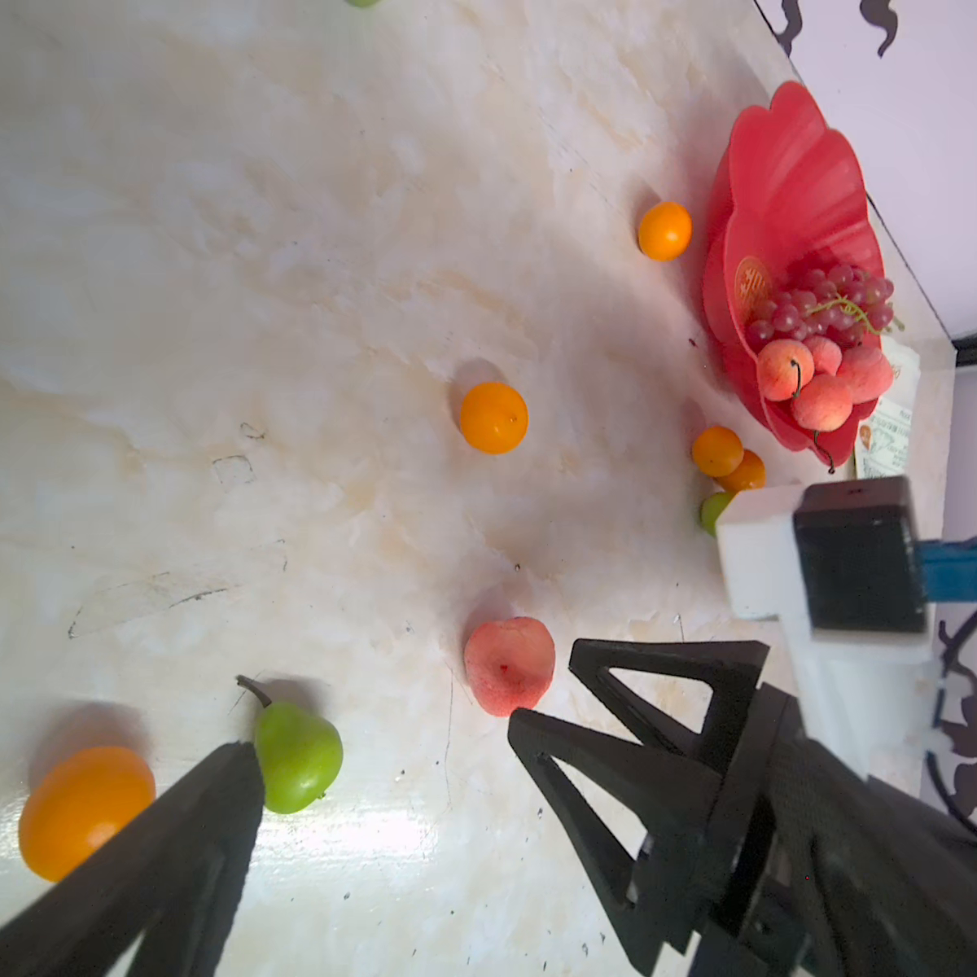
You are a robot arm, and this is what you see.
(1) Quick one: left or right to line the gripper up with the orange ball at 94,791?
Solution: left
(2) Right or left? Which way must the green fruit at 295,738 be moved for it to appear horizontally centred in the photo?
Solution: right
(3) Retreating from the orange ball: gripper down or up in the image?
Solution: up
